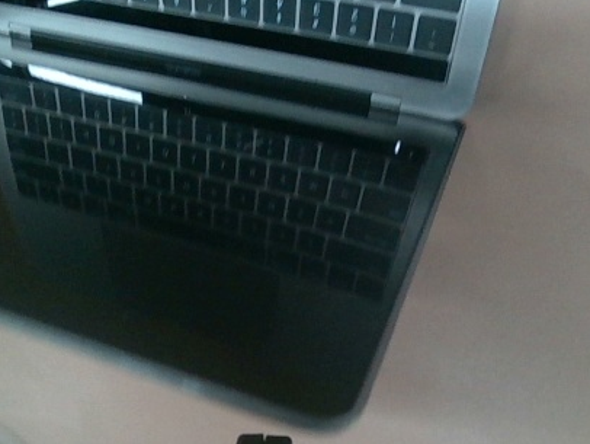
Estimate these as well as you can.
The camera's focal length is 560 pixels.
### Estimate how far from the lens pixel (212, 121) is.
around 25.5 cm

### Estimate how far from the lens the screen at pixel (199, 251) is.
around 15.7 cm

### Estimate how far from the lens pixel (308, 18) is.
around 27.2 cm

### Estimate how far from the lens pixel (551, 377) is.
around 32.8 cm

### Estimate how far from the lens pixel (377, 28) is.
around 26.3 cm

